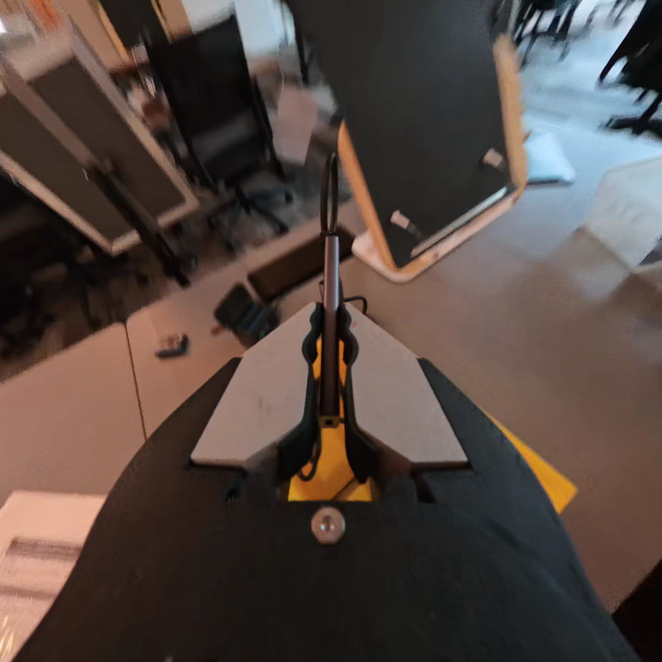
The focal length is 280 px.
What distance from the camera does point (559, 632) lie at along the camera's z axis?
0.04 meters

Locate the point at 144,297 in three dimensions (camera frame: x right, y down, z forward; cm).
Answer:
(-124.3, -22.2, 185.6)

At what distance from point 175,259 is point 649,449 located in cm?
228.8

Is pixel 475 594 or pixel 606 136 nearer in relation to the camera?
pixel 475 594

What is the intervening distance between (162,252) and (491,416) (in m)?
0.74

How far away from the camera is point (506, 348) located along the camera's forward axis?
0.43 metres

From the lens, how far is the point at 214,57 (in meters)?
1.27

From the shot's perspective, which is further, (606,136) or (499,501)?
(606,136)

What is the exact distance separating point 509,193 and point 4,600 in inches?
36.77

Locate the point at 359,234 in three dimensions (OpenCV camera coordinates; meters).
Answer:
(0.065, -0.223, 0.639)

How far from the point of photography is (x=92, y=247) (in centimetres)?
194.7

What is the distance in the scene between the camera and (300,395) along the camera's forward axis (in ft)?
0.27

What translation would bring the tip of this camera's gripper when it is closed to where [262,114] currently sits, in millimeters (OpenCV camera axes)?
(-399, -1242, 1458)

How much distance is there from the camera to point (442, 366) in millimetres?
428

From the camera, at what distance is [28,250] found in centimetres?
144.8

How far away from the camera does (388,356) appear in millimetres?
96

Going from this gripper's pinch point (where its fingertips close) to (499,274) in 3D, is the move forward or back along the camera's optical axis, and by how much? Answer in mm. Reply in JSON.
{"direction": "forward", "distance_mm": 355}

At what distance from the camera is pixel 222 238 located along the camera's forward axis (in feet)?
6.76

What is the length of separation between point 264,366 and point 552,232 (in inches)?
26.53

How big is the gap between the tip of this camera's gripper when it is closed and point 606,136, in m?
0.98

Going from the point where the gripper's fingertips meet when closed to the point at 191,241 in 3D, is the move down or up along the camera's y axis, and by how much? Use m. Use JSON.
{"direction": "up", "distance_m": 0.664}

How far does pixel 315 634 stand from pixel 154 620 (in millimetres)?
23

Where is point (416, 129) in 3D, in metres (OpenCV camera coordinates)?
(0.120, -0.281, 0.389)

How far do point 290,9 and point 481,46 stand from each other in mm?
282

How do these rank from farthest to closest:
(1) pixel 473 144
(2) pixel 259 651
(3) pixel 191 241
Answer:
(3) pixel 191 241 → (1) pixel 473 144 → (2) pixel 259 651

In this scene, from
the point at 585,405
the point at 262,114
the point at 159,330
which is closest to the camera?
the point at 585,405

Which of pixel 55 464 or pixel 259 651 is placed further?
pixel 55 464
